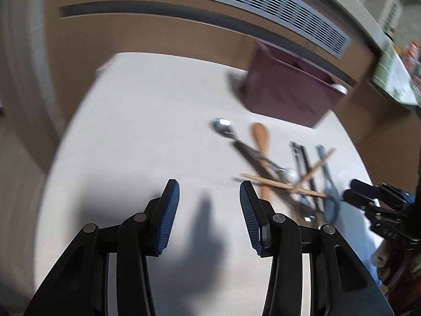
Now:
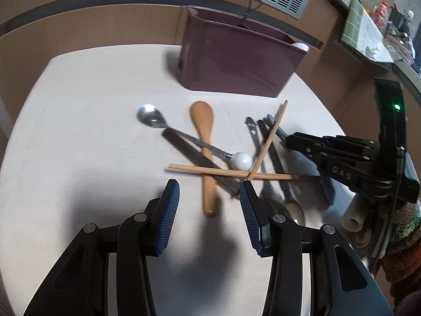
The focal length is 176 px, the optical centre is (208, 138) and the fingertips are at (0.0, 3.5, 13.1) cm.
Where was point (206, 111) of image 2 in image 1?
[265, 132]
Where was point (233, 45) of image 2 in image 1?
[290, 81]
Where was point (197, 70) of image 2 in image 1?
[260, 97]
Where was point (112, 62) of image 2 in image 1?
[183, 72]
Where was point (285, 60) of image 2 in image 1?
[326, 99]
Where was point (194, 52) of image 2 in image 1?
[260, 82]
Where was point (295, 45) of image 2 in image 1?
[336, 87]
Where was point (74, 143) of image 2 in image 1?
[153, 137]
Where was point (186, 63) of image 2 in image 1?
[252, 90]
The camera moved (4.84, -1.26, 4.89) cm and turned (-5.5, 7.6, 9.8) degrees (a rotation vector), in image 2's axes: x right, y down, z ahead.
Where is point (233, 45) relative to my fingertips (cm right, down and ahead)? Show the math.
Match in image 1: (290, 81)
Lens distortion: too large to triangulate
Estimated depth ≈ 19.6 cm
Right of the camera ≈ 3.1 cm
Down from the camera ≈ -11.6 cm
From the fingertips = (right, down, depth) - fingertips = (3.1, -11.6, 19.6) - (0.0, 3.5, 13.1) = (3.1, -15.1, 6.5) cm
Would the fingertips close on that exact spot? no
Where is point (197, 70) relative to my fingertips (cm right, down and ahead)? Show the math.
Match in image 1: (260, 97)
Lens distortion: too large to triangulate
Estimated depth ≈ 21.9 cm
Right of the camera ≈ -1.4 cm
Down from the camera ≈ -8.9 cm
From the fingertips = (right, down, depth) - fingertips = (-1.4, -8.9, 21.9) - (0.0, 3.5, 13.1) = (-1.4, -12.4, 8.8) cm
Would the fingertips close on that exact spot? no
